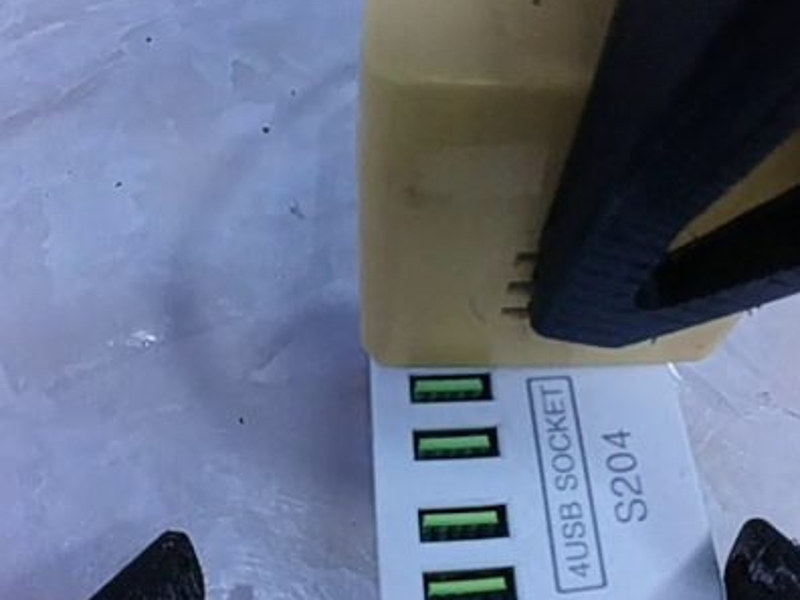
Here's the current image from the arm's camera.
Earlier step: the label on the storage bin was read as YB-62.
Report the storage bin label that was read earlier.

YB-62

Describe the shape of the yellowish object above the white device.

It is a boxy block with rounded corners.

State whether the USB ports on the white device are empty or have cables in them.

The visible USB ports are empty.

am I lined up on the spot at [473, 116] to within 4.6cm
True or false?

false

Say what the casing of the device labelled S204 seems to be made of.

It seems to be made of plastic.

Is the white USB socket strip at [544, 540] to the gripper's left or to its right?

right

